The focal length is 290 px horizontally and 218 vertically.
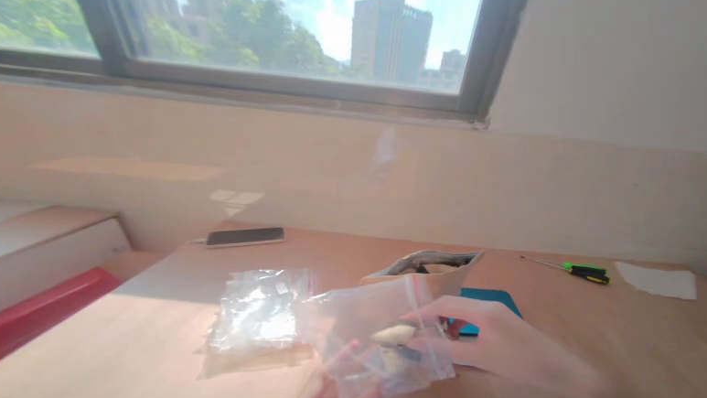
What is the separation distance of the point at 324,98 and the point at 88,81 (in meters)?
0.487

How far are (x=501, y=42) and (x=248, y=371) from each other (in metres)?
0.783

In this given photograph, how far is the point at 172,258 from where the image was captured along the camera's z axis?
2.129 feet

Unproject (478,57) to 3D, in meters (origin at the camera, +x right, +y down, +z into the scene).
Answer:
(0.230, -0.341, 0.540)

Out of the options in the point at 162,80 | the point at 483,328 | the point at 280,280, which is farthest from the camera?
the point at 162,80

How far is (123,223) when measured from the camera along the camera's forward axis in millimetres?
871

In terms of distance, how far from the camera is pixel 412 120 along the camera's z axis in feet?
2.054

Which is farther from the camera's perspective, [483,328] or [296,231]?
[296,231]

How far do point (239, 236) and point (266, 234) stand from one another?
0.189ft

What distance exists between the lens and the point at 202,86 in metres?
0.669

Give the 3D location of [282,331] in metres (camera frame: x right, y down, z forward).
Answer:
(-0.098, 0.250, 0.409)

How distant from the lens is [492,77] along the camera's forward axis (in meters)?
0.547

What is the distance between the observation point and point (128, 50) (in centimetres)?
68.1

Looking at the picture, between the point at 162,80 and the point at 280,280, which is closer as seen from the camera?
the point at 280,280

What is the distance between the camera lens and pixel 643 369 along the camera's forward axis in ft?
1.107

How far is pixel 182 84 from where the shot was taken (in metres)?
0.677

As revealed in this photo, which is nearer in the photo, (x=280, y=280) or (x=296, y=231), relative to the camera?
(x=280, y=280)

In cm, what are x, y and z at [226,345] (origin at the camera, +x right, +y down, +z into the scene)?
(-16.6, 26.0, 39.5)

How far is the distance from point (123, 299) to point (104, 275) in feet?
1.258

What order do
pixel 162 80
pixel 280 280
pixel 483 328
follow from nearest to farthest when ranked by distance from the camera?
pixel 483 328, pixel 280 280, pixel 162 80

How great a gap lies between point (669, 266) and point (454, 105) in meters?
0.743

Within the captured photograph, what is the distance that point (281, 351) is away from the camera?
388 millimetres

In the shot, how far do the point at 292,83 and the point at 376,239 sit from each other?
0.480 meters
